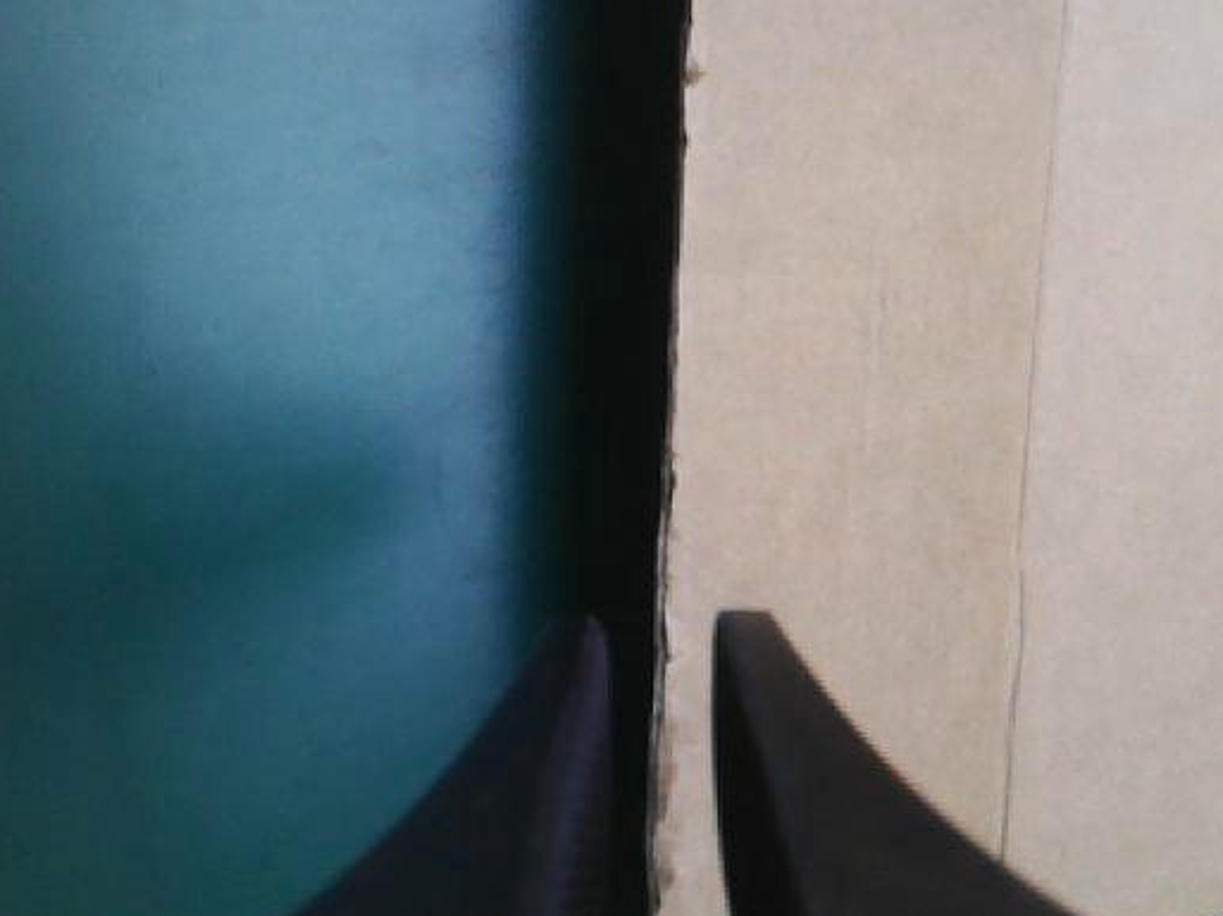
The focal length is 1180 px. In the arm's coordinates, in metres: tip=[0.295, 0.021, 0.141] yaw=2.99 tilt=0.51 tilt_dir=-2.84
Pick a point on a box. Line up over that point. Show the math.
Box: at (899, 356)
Spot straight below the gripper: (441, 533)
Error right in the picture ≈ 0.084 m
Error up in the picture ≈ 0.023 m
Picture right, in the arm's axes = (cos(yaw), sin(yaw)) = (cos(2.99), sin(2.99)) = (-0.989, 0.151)
Picture up, in the arm's axes = (-sin(yaw), cos(yaw)) = (-0.151, -0.989)
Move = error right · picture right + error up · picture up = 0.084 · (-0.989, 0.151) + 0.023 · (-0.151, -0.989) = (-0.087, -0.010) m
Goal = tip + move = (0.295, 0.021) + (-0.087, -0.010) = (0.208, 0.011) m
Distance to move = √((-0.087)² + (-0.010)²) = 0.088 m
Lined up to begin with (within 0.02 m)? 0.088 ≥ 0.02, so no
